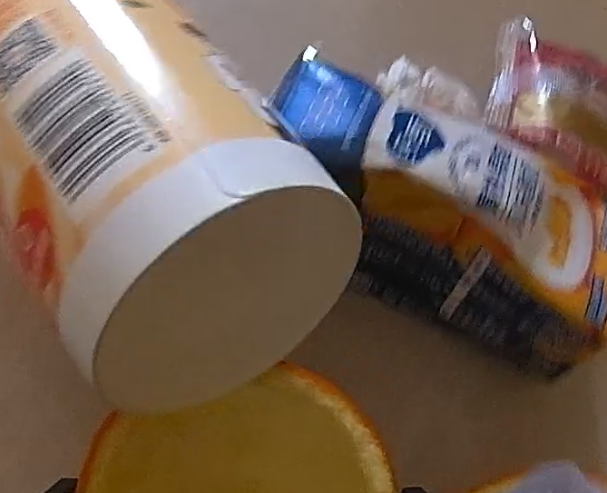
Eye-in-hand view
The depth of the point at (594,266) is 189 millimeters.
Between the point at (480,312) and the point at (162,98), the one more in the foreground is the point at (162,98).
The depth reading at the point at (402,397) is 205 millimeters.
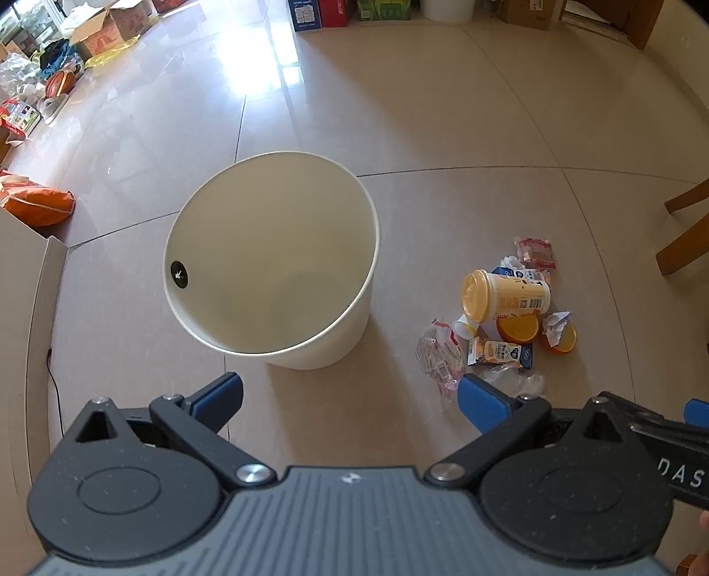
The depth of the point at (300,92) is 781 millimeters.
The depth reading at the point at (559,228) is 575 millimeters.
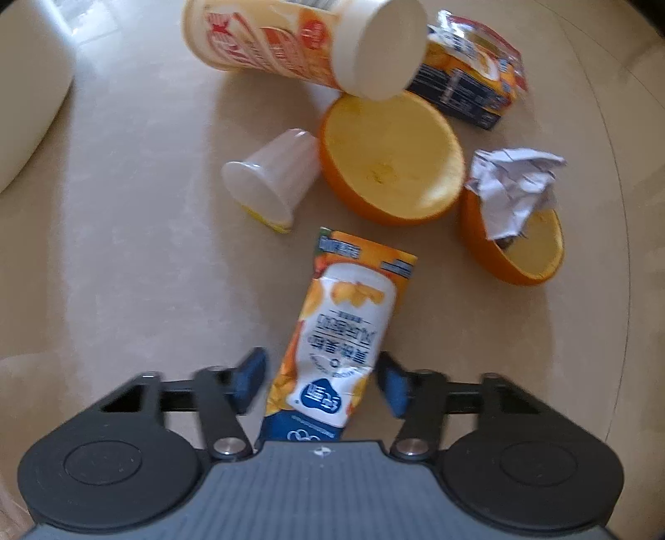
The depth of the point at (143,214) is 162 millimeters.
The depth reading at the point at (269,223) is 162 millimeters.
